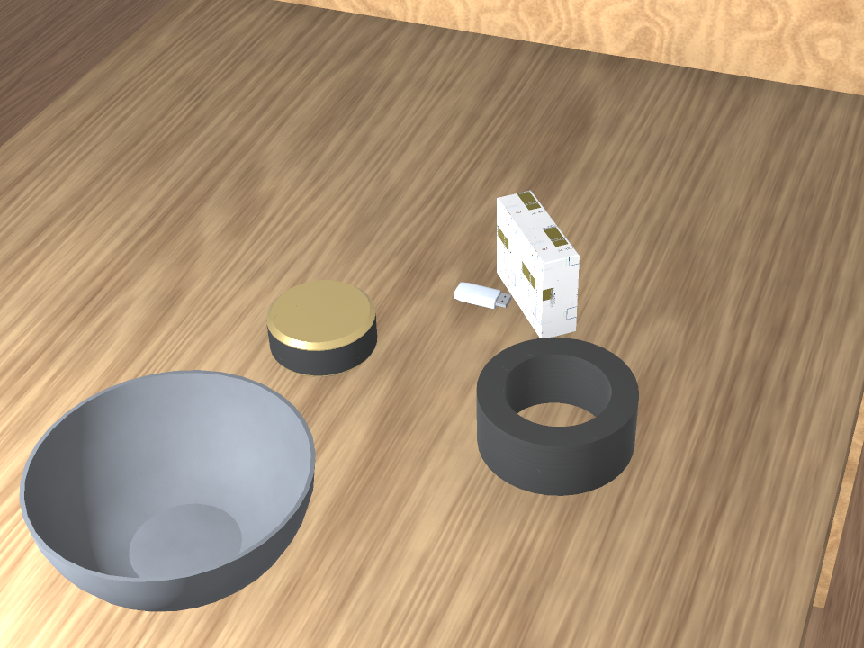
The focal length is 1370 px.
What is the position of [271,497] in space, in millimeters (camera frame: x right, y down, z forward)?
(-110, 118, 939)

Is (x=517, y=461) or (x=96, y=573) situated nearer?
(x=96, y=573)

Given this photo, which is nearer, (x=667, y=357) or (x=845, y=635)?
(x=667, y=357)

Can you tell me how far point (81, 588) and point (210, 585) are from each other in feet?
0.28

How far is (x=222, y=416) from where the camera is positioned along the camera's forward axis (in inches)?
37.88

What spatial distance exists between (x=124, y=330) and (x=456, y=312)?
0.882 feet

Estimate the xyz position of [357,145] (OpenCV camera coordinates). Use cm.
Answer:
(-7.1, -17.1, 131.6)

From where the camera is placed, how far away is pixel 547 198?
1.24m

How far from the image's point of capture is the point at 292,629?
87.5 centimetres

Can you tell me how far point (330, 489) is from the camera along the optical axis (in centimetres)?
96.9

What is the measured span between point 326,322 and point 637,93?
1.599ft

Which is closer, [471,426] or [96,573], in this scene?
[96,573]

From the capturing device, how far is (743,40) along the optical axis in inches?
54.01

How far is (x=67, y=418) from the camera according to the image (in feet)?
3.02

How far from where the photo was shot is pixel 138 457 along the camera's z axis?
37.78 inches

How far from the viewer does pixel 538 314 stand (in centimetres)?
107.7

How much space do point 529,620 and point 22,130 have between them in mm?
771
